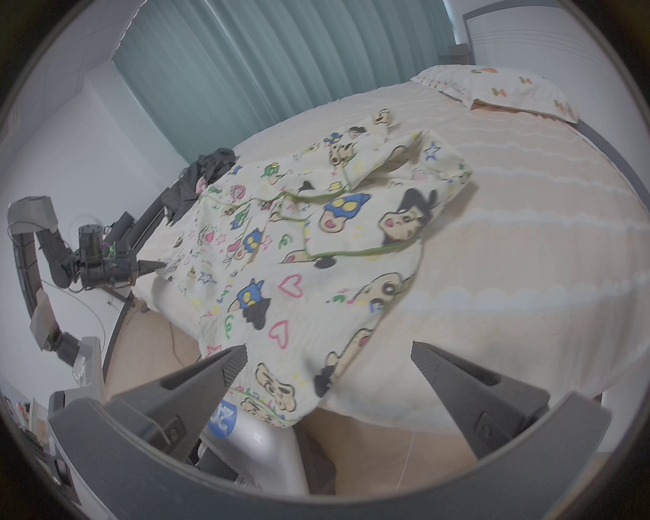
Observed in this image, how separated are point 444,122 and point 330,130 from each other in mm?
305

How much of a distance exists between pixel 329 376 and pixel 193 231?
1.368ft

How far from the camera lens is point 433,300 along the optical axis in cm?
10.4

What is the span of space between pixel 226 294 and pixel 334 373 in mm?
138

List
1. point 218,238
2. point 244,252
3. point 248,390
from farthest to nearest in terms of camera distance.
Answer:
point 218,238 > point 244,252 > point 248,390

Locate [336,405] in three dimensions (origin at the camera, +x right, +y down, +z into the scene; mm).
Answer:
(8, 95, 94)

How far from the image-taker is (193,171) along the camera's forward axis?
63.3 cm

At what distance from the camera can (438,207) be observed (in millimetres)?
117

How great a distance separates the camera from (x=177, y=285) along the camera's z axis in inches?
9.89

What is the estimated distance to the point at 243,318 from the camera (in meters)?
0.14

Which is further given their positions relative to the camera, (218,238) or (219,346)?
(218,238)

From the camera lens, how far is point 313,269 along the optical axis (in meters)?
0.14

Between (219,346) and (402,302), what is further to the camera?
(219,346)

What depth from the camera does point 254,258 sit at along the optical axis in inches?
7.54

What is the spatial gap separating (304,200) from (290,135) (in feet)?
1.84

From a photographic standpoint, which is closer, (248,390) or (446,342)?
(446,342)

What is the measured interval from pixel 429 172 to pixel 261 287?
0.712 feet

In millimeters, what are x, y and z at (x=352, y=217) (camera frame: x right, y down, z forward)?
(24, -38, 149)

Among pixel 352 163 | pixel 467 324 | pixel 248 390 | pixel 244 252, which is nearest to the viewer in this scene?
pixel 467 324

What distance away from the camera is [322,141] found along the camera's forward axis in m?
0.32

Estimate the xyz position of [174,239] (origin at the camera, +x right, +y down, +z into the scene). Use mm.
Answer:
(-478, -67, 446)

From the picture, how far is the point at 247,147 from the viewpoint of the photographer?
925 mm

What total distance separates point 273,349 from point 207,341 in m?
0.09
